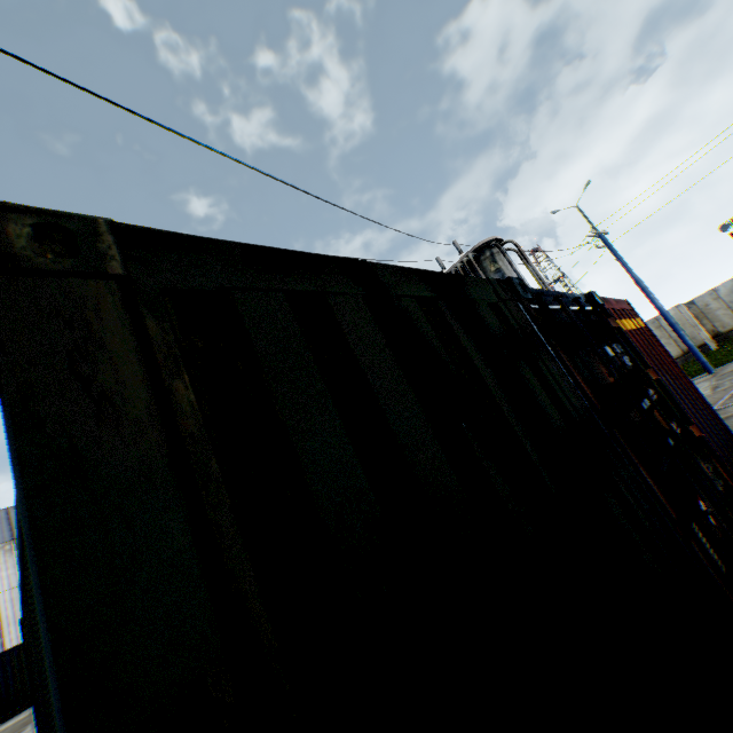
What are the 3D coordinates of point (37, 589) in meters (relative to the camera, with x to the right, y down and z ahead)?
(-0.53, 0.36, 0.59)

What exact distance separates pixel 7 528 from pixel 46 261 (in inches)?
1948

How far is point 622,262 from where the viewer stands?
17203 mm

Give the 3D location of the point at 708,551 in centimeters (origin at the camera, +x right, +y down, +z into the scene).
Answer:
(220, 119, 236)

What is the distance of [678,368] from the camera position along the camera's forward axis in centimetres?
586

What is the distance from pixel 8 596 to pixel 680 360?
5221 centimetres

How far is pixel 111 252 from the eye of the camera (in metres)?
0.87

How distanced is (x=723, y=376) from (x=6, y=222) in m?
18.9

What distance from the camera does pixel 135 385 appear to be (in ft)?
2.45

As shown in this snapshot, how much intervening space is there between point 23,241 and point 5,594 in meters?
43.8

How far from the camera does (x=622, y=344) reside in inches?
157

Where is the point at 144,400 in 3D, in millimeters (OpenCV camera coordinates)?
(-449, 68, 742)

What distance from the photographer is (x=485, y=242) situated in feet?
32.3

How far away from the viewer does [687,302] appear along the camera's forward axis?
2525cm

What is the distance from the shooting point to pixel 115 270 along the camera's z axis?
849 mm

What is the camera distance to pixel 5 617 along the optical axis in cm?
2823
